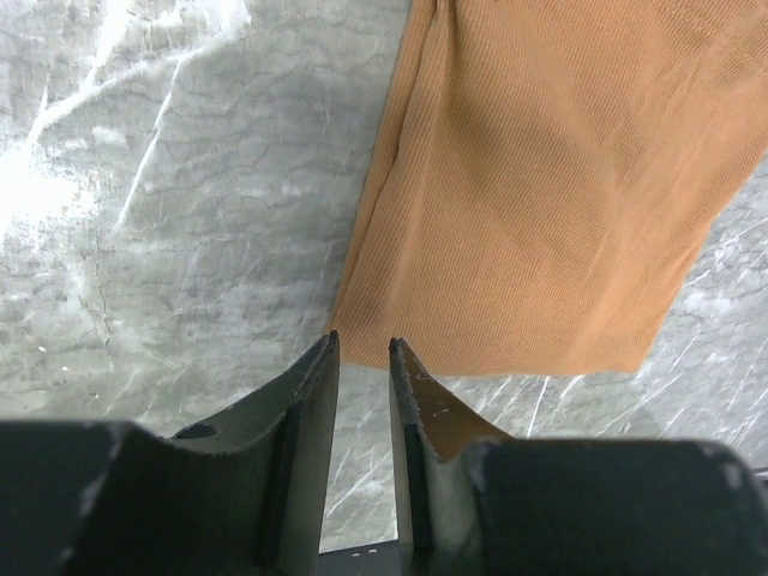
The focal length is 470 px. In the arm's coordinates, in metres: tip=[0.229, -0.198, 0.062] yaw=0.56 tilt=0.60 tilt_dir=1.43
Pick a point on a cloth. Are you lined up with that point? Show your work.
Cloth: pixel (567, 143)
Where the gripper would land, going straight down: (317, 283)
Offset right in the image ≈ 0.098 m
Offset up in the image ≈ 0.054 m
Image right, in the arm's axes = (cos(yaw), sin(yaw)) = (cos(0.56), sin(0.56)) = (0.847, 0.531)
Image up, in the arm's axes = (-sin(yaw), cos(yaw)) = (-0.531, 0.847)
Move = offset right × image right + offset up × image up = 0.098 × (0.847, 0.531) + 0.054 × (-0.531, 0.847) = (0.054, 0.098) m
New position = tip + move = (0.229, -0.198) + (0.054, 0.098) = (0.283, -0.100) m
Length of the move = √(0.054² + 0.098²) = 0.112 m
Lined up (within 0.02 m)? 0.112 ≥ 0.02, so no
